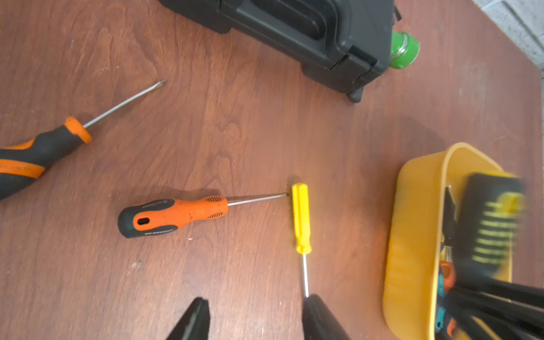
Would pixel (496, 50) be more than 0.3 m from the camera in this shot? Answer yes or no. Yes
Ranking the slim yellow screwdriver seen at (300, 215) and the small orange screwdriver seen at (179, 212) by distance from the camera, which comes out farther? The slim yellow screwdriver
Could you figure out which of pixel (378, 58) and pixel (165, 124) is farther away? Pixel (378, 58)
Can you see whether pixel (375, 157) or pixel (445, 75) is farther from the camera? Pixel (445, 75)
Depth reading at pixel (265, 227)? 0.230 m
